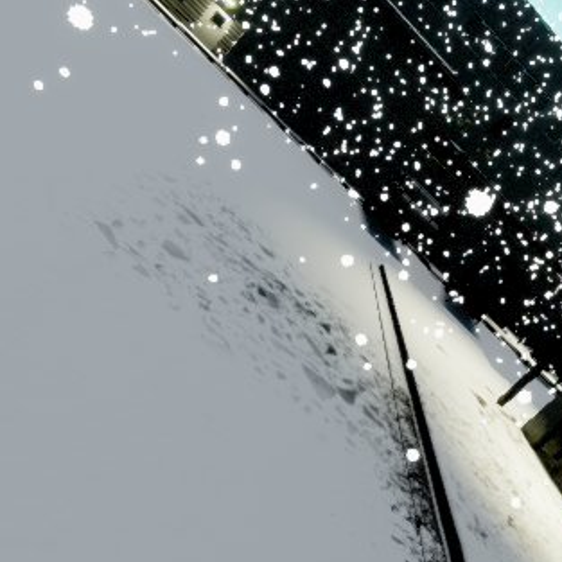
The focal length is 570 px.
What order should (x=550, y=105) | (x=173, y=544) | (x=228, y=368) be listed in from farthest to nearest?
(x=550, y=105), (x=228, y=368), (x=173, y=544)

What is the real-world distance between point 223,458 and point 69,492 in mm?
1509

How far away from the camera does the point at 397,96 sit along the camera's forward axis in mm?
35866

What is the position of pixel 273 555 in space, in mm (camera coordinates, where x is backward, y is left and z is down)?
(-4209, 48, 2069)

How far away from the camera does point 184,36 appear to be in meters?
34.1

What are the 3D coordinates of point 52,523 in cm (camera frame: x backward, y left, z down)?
(-330, 122, 134)

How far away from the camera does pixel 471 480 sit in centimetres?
787

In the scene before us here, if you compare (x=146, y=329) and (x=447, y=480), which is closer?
(x=146, y=329)

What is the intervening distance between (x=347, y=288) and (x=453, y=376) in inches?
129

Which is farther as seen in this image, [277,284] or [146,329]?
[277,284]

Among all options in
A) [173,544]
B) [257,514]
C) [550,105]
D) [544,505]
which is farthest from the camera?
[550,105]

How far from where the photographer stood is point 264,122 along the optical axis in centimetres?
3037

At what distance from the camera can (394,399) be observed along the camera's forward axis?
932 cm

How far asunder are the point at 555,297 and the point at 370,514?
166ft

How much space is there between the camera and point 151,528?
3.71m

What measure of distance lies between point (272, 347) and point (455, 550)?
131 inches

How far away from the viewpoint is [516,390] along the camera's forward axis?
1438cm

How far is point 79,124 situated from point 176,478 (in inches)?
258

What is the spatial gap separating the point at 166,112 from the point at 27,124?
6991 millimetres

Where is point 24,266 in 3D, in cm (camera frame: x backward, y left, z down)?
(-523, 204, -8)

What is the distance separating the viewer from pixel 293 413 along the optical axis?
638 centimetres

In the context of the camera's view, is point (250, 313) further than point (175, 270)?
Yes

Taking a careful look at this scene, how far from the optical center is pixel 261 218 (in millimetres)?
12949
